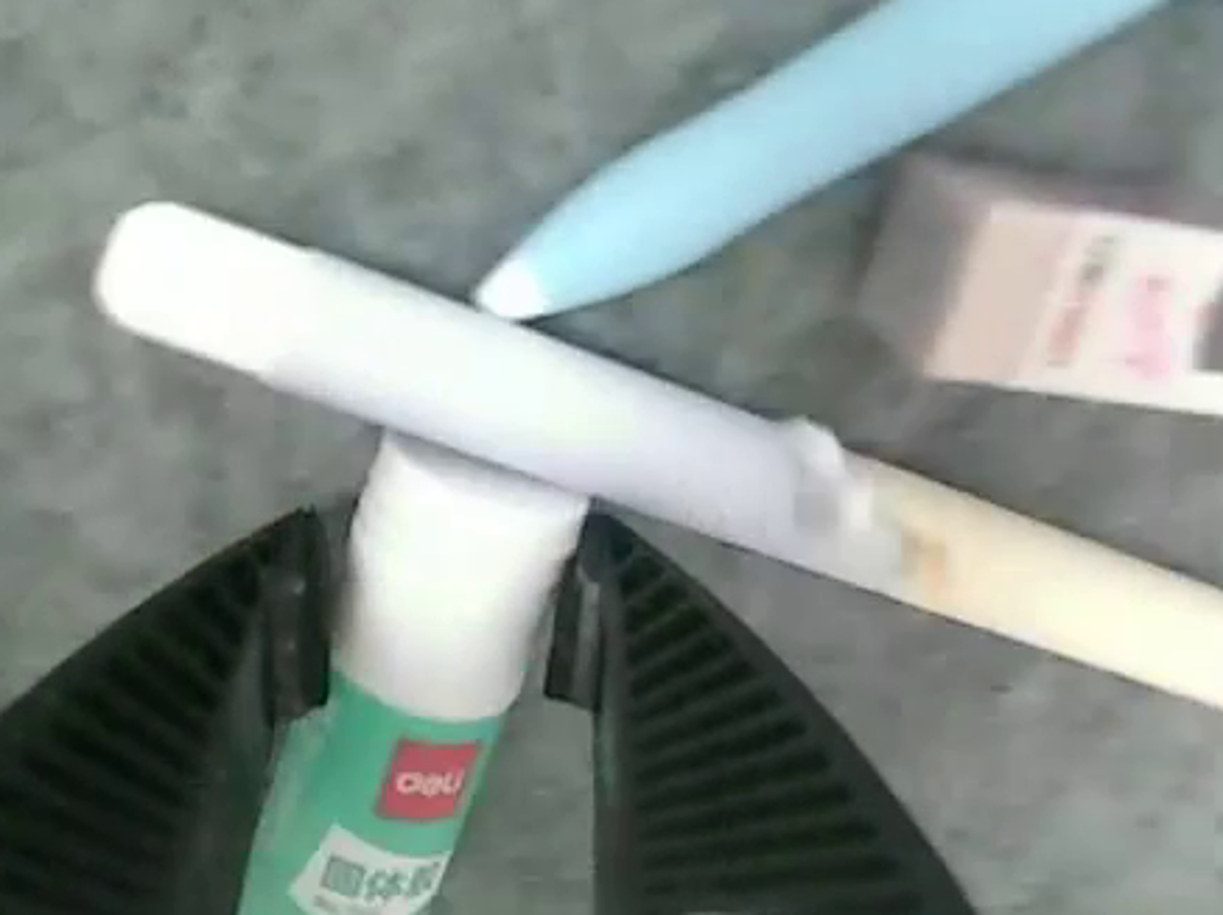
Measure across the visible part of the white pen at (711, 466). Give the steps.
Physical size ~ 1.2 cm
Edges: (690, 528), (732, 409)
Size in the image = sqrt((732 - 690)**2 + (528 - 409)**2) = 126 px
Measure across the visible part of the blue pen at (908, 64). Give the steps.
Physical size ~ 1.1 cm
Edges: (877, 9), (942, 123)
Size in the image = sqrt((942 - 877)**2 + (123 - 9)**2) = 131 px
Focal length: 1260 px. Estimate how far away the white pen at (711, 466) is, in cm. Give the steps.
Distance from the camera = focal length * physical size / size in the image = 1260 * 1.2 / 126 = 12.0 cm
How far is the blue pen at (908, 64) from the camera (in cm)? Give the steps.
Distance from the camera = focal length * physical size / size in the image = 1260 * 1.1 / 131 = 10.6 cm
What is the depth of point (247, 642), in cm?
11.0
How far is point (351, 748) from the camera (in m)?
0.12
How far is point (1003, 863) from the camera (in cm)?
15.0
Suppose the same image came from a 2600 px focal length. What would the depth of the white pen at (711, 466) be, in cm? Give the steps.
Distance from the camera = focal length * physical size / size in the image = 2600 * 1.2 / 126 = 24.8 cm
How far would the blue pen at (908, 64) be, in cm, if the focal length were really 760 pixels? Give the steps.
Distance from the camera = focal length * physical size / size in the image = 760 * 1.1 / 131 = 6.4 cm
